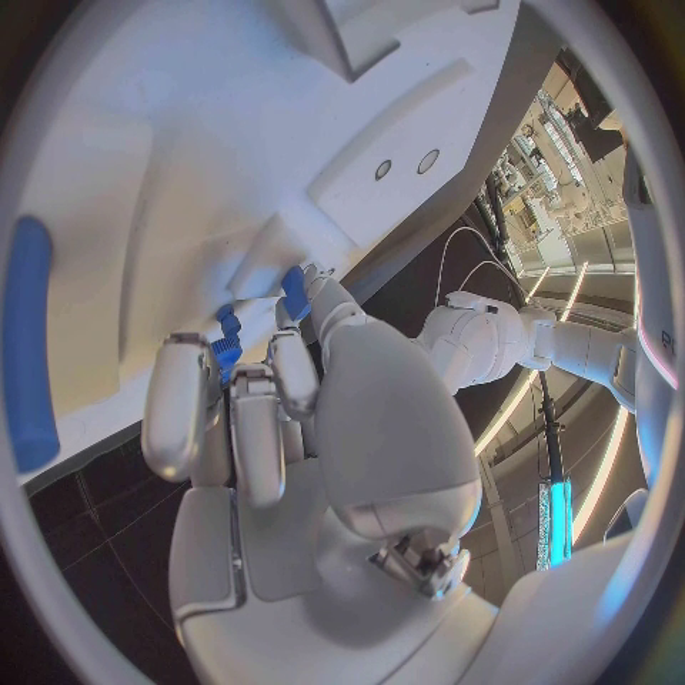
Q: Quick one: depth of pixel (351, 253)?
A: around 7.8 in
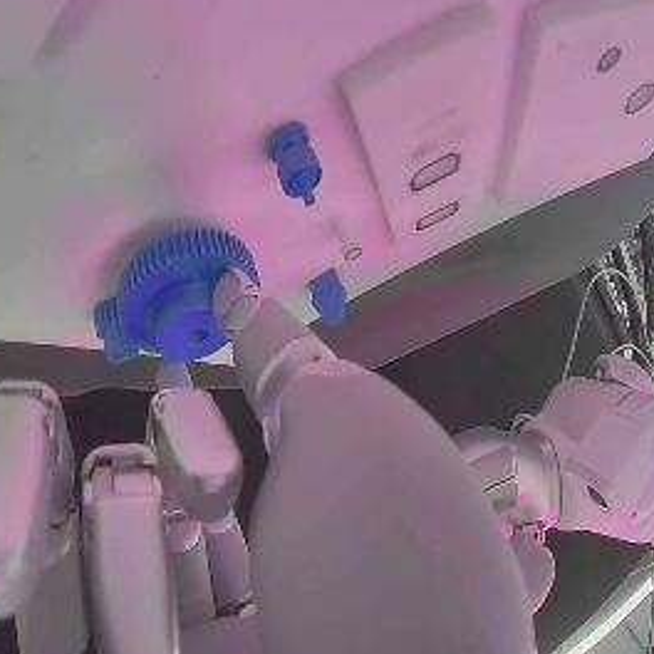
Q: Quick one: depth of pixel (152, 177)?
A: around 3.8 in
